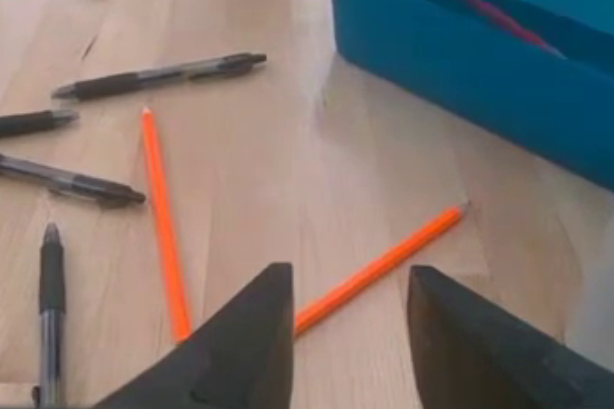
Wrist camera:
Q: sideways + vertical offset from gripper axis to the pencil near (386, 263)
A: right 4 cm / down 7 cm
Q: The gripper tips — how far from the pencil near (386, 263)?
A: approx 18 cm
